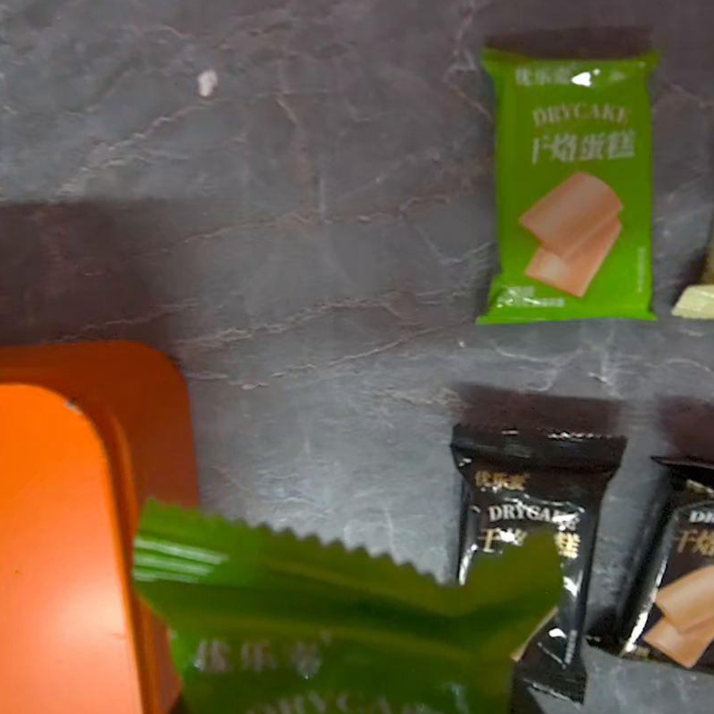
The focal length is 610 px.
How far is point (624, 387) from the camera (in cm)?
19.8
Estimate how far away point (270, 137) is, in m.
0.193
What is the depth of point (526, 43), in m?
0.184
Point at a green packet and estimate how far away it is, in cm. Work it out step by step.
Pixel: (571, 108)
Endpoints: (496, 186), (650, 187)
Apparent size = √((650 − 496)² + (187 − 186)²) = 154 px
True size ≈ 4.4 cm
Depth = focal length × true size ÷ apparent size = 610 × 4.4 ÷ 154 = 17.4 cm
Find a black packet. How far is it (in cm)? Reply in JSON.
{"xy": [709, 570], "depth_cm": 18.9}
